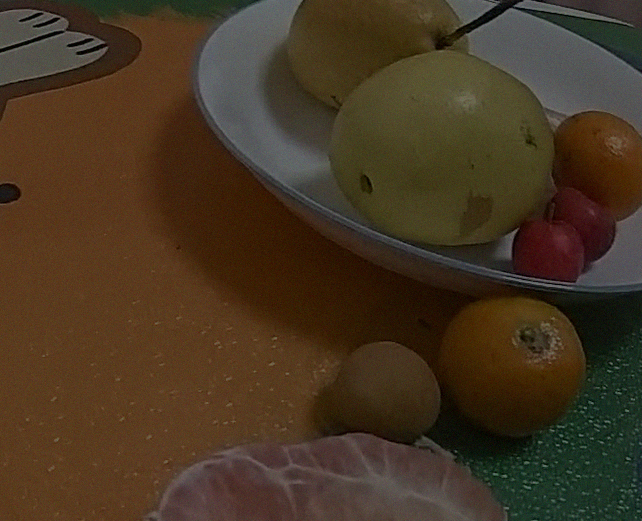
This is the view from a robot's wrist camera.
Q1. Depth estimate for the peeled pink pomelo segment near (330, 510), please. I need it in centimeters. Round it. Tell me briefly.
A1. Its depth is about 14 centimetres.

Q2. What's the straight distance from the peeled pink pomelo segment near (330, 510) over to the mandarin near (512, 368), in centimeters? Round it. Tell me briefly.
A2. Roughly 6 centimetres.

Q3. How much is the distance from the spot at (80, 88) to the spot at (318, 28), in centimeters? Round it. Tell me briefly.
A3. It comes to 12 centimetres.

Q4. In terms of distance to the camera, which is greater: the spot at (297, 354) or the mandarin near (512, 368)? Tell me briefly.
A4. the spot at (297, 354)

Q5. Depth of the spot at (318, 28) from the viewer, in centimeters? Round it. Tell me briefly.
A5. Approximately 26 centimetres.

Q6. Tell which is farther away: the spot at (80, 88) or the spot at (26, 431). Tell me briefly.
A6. Farther: the spot at (80, 88)

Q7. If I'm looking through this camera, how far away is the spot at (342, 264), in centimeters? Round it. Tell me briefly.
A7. It's 24 centimetres away.

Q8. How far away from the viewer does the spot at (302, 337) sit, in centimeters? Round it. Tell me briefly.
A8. Maybe 22 centimetres.

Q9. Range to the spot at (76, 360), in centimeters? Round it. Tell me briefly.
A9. The spot at (76, 360) sits about 20 centimetres away.

